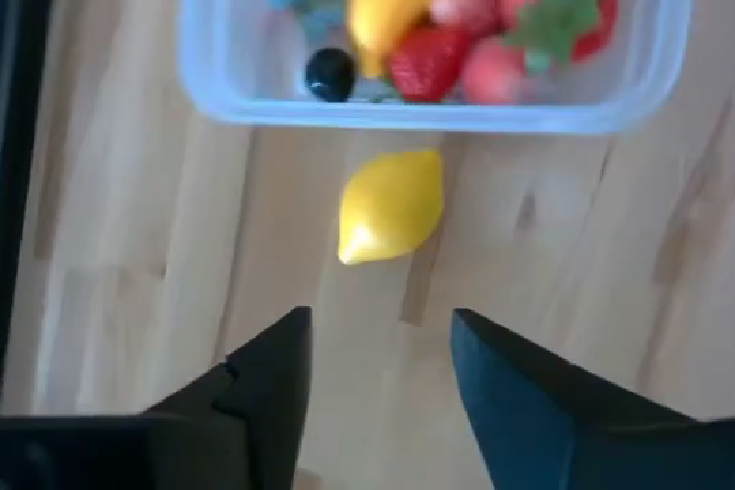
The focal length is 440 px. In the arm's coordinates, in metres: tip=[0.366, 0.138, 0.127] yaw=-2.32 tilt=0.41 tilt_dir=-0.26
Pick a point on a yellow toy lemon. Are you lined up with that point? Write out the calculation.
Yellow toy lemon: at (391, 208)
Where the gripper would land: (409, 289)
Error right in the picture ≈ -0.006 m
Error up in the picture ≈ 0.038 m
Picture right, in the arm's axes = (cos(yaw), sin(yaw)) = (cos(-2.32), sin(-2.32)) = (-0.681, -0.732)
Picture up, in the arm's axes = (-sin(yaw), cos(yaw)) = (0.732, -0.681)
Move = error right * picture right + error up * picture up = -0.006 * (-0.681, -0.732) + 0.038 * (0.732, -0.681) = (0.032, -0.021) m
Goal = tip + move = (0.366, 0.138) + (0.032, -0.021) = (0.398, 0.117) m
Distance to move = sqrt(0.032^2 + (-0.021)^2) = 0.038 m
Lined up (within 0.02 m)? 0.038 >= 0.02, so no
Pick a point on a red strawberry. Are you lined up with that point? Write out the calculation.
Red strawberry: at (425, 63)
Where the gripper would land: (409, 289)
Error right in the picture ≈ 0.009 m
Error up in the picture ≈ 0.100 m
Picture right, in the arm's axes = (cos(yaw), sin(yaw)) = (cos(-2.32), sin(-2.32)) = (-0.681, -0.732)
Picture up, in the arm's axes = (-sin(yaw), cos(yaw)) = (0.732, -0.681)
Move = error right * picture right + error up * picture up = 0.009 * (-0.681, -0.732) + 0.100 * (0.732, -0.681) = (0.067, -0.075) m
Goal = tip + move = (0.366, 0.138) + (0.067, -0.075) = (0.433, 0.063) m
Distance to move = sqrt(0.067^2 + (-0.075)^2) = 0.101 m
Lined up (within 0.02 m)? 0.101 >= 0.02, so no
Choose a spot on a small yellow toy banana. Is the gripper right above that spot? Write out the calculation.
Small yellow toy banana: at (383, 19)
Where the gripper would land: (409, 289)
Error right in the picture ≈ -0.008 m
Error up in the picture ≈ 0.119 m
Picture right, in the arm's axes = (cos(yaw), sin(yaw)) = (cos(-2.32), sin(-2.32)) = (-0.681, -0.732)
Picture up, in the arm's axes = (-sin(yaw), cos(yaw)) = (0.732, -0.681)
Move = error right * picture right + error up * picture up = -0.008 * (-0.681, -0.732) + 0.119 * (0.732, -0.681) = (0.093, -0.075) m
Goal = tip + move = (0.366, 0.138) + (0.093, -0.075) = (0.459, 0.063) m
Distance to move = sqrt(0.093^2 + (-0.075)^2) = 0.119 m
Lined up (within 0.02 m)? 0.119 >= 0.02, so no
